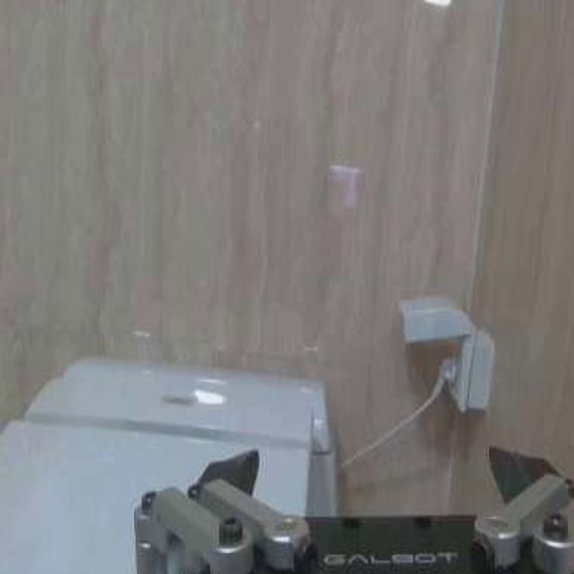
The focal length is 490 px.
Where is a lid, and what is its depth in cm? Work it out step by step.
Location: (272, 410)
Opposite edges: (46, 386), (325, 417)
Size in pixels = √((325 - 46)² + (417 - 386)²) = 281 px
True size ≈ 39.2 cm
Distance from the camera = focal length × true size / size in pixels = 490 × 39.2 / 281 = 68.4 cm
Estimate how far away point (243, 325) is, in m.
0.923
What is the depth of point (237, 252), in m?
0.906
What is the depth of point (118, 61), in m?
0.857
